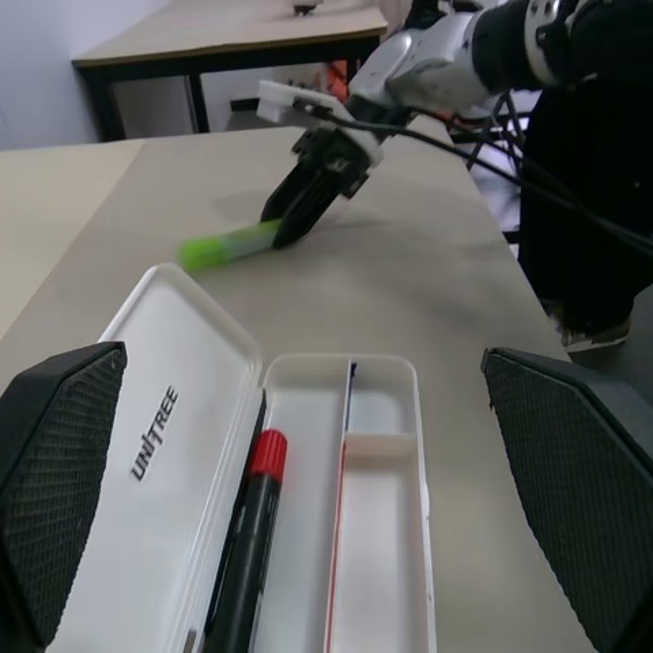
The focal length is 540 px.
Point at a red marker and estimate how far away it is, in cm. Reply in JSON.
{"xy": [260, 479], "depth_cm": 25.2}
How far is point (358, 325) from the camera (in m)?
0.361
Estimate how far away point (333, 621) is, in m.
0.211
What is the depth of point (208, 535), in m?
0.222
